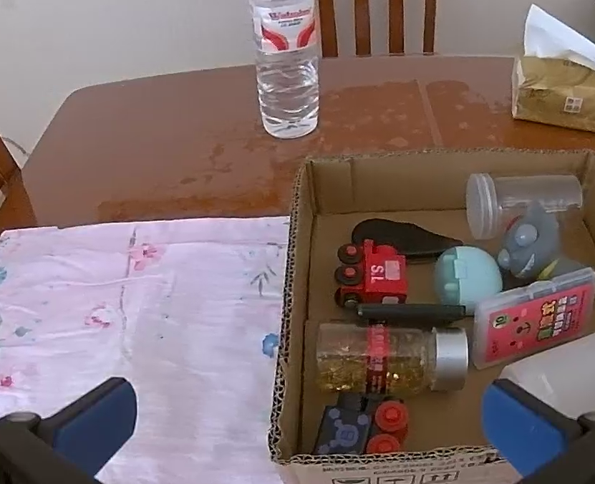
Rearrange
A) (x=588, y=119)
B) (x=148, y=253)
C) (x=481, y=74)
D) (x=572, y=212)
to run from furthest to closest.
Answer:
(x=481, y=74), (x=588, y=119), (x=148, y=253), (x=572, y=212)

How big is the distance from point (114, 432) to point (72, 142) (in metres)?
0.554

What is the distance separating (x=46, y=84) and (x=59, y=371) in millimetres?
1264

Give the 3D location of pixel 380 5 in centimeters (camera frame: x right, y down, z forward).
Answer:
(19.3, -56.2, 116.8)

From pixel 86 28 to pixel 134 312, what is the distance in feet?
3.721

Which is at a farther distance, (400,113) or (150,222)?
(400,113)

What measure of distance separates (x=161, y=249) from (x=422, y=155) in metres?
0.232

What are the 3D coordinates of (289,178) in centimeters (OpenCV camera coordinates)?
(-0.8, -6.1, 50.9)

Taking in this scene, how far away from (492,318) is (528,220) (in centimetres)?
9.1

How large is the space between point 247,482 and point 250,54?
1.196 meters

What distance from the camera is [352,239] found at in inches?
16.14

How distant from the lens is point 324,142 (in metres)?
0.545

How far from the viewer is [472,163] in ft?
1.330

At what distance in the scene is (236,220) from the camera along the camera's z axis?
466 mm

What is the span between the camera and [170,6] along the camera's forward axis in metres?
1.225

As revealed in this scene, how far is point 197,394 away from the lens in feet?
1.166

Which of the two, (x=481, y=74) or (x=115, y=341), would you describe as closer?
(x=115, y=341)

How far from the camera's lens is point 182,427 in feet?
1.108

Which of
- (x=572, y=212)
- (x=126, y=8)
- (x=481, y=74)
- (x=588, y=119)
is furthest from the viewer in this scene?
(x=126, y=8)

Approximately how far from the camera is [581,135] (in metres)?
0.523

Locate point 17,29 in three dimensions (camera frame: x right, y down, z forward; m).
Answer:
(-0.771, -0.587, 1.242)

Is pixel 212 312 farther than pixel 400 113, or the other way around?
pixel 400 113

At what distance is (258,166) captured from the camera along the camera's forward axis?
527mm
